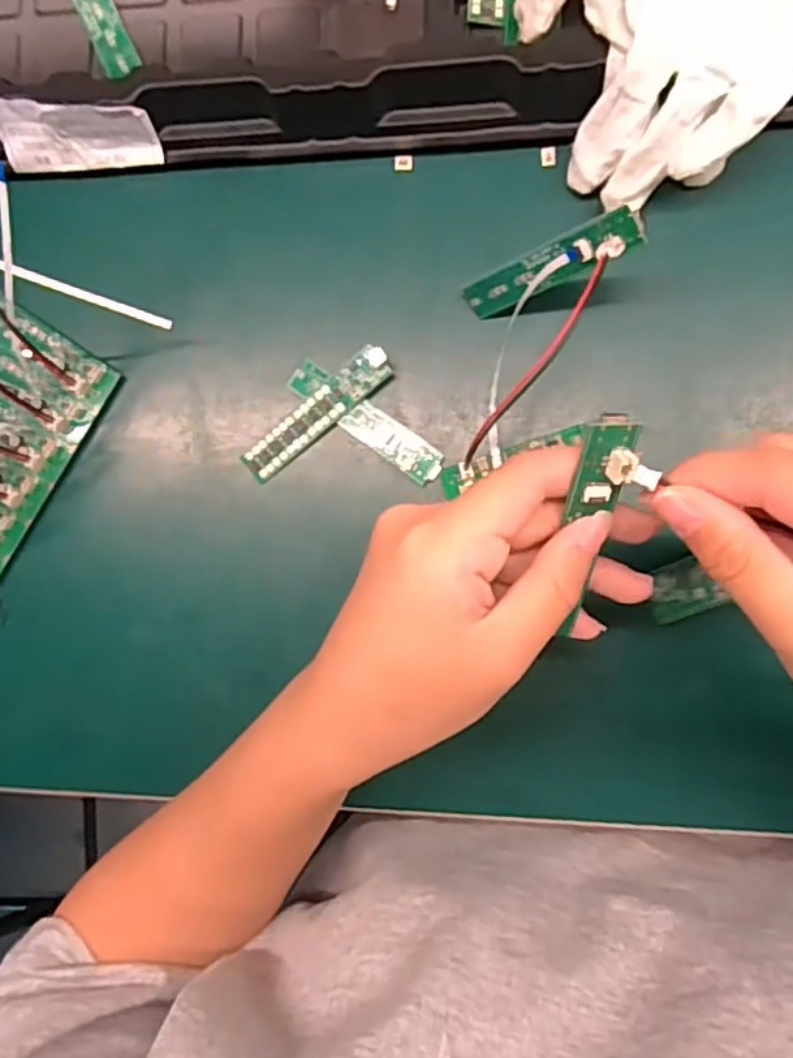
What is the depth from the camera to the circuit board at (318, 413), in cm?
34.7
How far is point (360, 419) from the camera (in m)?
0.339
